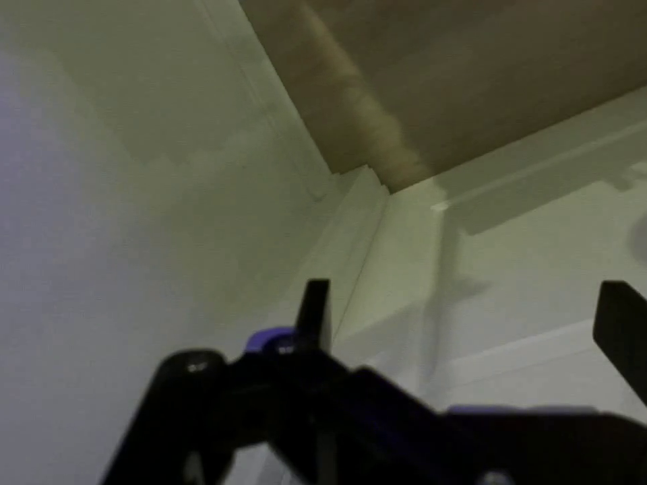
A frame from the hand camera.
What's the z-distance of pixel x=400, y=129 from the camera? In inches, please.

Around 51.3 in.

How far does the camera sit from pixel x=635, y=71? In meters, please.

Roughly 1.111 m.

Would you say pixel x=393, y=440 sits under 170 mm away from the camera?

Yes.

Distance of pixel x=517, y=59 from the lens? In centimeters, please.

It's 116.6 cm away.

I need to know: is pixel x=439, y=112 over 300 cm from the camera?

No.

